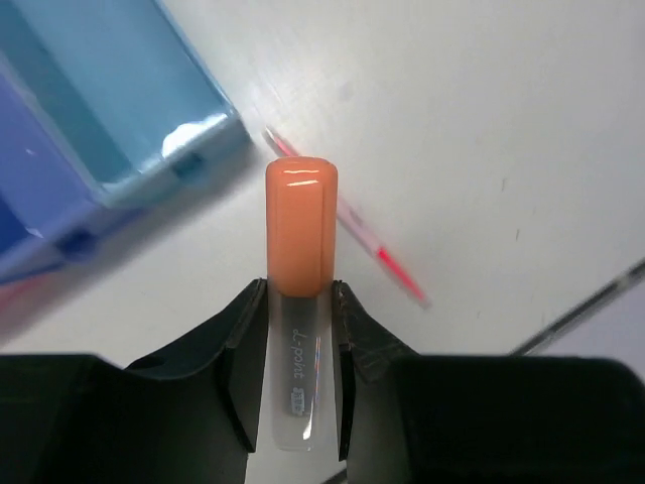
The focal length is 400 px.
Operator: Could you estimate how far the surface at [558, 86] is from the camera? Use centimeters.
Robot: Depth: 26.3 cm.
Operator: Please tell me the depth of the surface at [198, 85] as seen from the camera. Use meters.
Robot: Estimated at 0.247 m.
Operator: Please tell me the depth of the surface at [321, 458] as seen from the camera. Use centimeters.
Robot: Somewhere near 27.2 cm.
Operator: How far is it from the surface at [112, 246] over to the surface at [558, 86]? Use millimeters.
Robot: It comes to 314 mm.
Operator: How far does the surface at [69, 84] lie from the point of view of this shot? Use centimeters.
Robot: It's roughly 24.1 cm from the lens.
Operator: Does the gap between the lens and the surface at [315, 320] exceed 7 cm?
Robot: Yes
